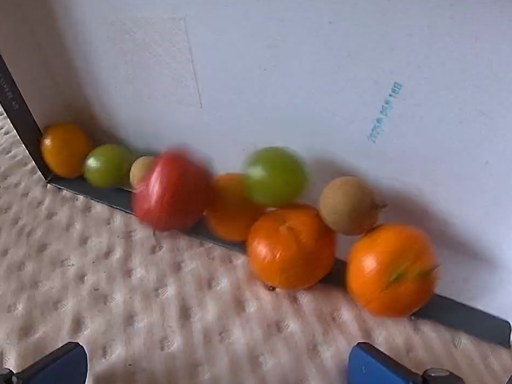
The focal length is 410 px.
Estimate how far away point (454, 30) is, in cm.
10.2
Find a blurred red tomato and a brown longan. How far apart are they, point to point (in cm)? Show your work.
Blurred red tomato: at (171, 191), depth ≈ 18.7 cm
Brown longan: at (350, 205), depth ≈ 15.6 cm
Gap in the image plane ≈ 7.5 cm
Depth gap = 18.7 - 15.6 = 3.1 cm
Total distance = √(gap in the image plane² + depth gap²) = √(7.5² + 3.1²) = 8.1 cm
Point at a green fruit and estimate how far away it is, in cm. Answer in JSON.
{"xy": [106, 164], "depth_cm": 22.3}
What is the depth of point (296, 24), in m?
0.130
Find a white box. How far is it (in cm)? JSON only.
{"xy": [328, 48], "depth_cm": 13.2}
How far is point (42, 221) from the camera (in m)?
0.236
